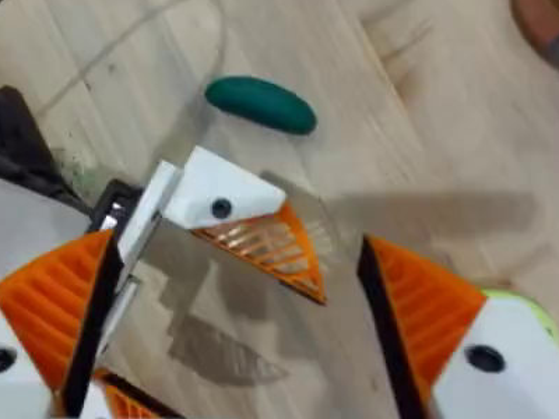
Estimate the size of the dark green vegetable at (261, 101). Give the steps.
Real span: about 8.8 cm
Opposite edges: (211, 83), (316, 122)
Span in the image = sqrt((316 - 211)^2 + (122 - 83)^2) = 112 px
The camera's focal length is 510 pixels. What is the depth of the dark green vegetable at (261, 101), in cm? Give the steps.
Depth = focal length * real span / span in the image = 510 * 8.8 / 112 = 40.1 cm
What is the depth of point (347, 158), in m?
0.408
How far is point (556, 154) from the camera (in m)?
0.375
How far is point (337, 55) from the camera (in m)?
0.404
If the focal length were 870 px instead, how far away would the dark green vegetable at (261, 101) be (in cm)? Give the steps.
Depth = focal length * real span / span in the image = 870 * 8.8 / 112 = 68.4 cm
